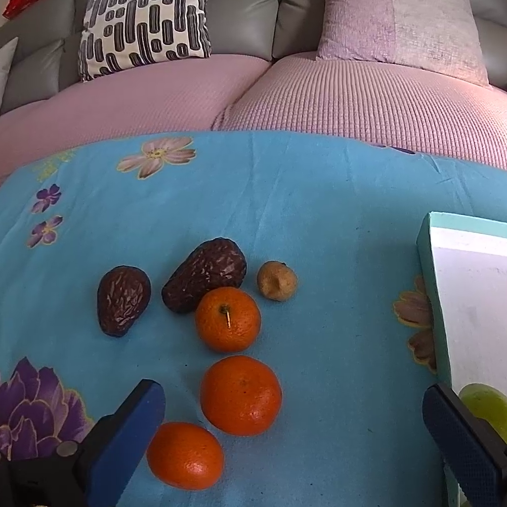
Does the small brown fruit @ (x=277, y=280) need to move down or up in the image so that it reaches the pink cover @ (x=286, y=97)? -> Up
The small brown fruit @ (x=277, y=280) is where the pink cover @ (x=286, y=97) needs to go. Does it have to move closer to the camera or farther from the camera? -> Closer
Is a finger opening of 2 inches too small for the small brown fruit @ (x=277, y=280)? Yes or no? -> No
